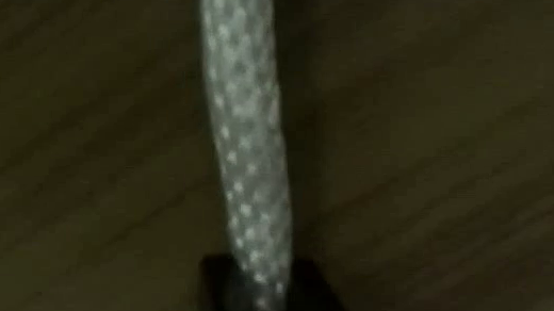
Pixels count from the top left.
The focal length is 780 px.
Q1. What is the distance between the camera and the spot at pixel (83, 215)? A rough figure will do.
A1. about 17cm

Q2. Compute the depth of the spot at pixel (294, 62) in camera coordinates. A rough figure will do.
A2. about 17cm

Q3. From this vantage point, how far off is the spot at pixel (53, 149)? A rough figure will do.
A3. about 16cm

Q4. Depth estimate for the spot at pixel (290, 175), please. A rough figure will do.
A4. about 17cm

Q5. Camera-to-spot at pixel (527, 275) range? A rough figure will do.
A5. about 19cm

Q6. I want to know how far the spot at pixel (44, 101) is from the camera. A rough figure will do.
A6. about 16cm

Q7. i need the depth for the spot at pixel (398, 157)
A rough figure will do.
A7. about 18cm

